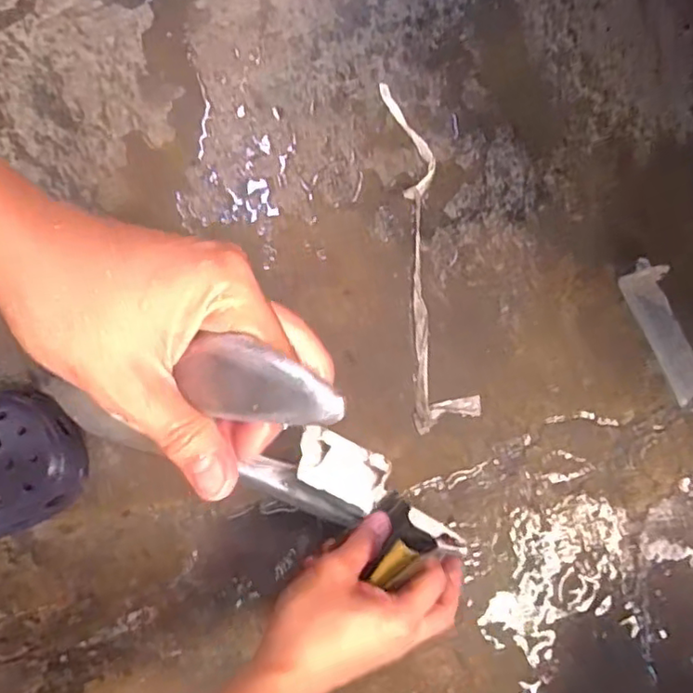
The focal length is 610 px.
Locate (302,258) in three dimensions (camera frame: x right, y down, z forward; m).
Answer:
(-0.042, -0.085, 0.589)

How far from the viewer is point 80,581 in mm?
516

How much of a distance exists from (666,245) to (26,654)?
67.9cm

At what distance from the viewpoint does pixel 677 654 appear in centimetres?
51.6

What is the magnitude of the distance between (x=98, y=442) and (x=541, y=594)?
1.330ft

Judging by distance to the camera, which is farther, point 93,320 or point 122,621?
point 122,621

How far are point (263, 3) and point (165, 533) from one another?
1.814 feet

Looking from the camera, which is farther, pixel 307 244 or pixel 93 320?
pixel 307 244

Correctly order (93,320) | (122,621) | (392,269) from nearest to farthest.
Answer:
(93,320)
(122,621)
(392,269)

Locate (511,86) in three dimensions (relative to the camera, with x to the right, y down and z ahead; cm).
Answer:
(17.1, -26.9, 63.2)

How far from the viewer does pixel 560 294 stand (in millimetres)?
579

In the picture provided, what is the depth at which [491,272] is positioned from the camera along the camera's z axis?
58.3cm

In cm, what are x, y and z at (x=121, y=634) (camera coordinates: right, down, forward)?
(-18.6, 23.8, 50.5)

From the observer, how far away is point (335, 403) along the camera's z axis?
229 millimetres

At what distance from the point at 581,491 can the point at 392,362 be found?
20.0cm

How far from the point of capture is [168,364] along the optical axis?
25.1 centimetres

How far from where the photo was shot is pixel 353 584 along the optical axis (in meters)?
0.41

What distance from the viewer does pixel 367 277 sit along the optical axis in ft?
1.91

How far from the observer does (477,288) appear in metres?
0.58

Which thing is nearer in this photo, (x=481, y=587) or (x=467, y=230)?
(x=481, y=587)

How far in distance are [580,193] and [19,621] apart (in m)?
0.64

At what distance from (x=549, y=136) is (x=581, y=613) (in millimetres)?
453

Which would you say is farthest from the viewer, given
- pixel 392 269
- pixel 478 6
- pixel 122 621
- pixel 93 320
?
pixel 478 6
